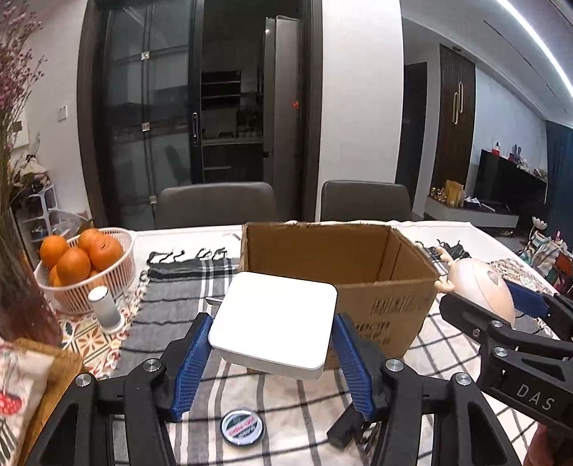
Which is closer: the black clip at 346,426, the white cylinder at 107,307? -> The black clip
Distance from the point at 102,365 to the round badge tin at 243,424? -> Roughly 0.233 m
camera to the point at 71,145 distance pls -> Roughly 1.109 m
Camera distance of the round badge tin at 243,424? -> Roughly 0.204 m
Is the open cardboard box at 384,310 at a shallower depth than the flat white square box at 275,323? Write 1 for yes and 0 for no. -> 0
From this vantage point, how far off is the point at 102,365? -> Roughly 0.252 m
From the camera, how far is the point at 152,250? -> Roughly 0.563 m
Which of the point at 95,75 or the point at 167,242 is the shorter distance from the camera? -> The point at 167,242
